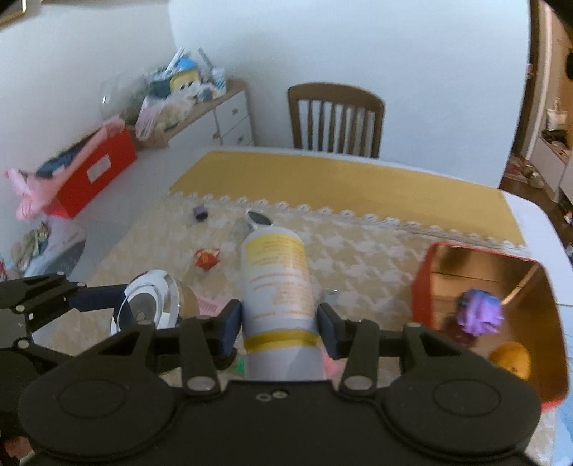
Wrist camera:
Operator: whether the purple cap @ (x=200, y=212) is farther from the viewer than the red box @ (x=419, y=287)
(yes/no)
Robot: Yes.
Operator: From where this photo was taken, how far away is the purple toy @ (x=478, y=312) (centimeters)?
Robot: 19.9 centimeters.
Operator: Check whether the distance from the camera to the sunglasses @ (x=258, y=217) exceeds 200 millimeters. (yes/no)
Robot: Yes.
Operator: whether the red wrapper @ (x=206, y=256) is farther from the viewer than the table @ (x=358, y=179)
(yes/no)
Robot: No.
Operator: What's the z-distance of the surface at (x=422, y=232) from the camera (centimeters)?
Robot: Estimated at 34.7 centimeters.
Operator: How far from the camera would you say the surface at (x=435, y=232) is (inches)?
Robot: Depth: 13.5 inches.
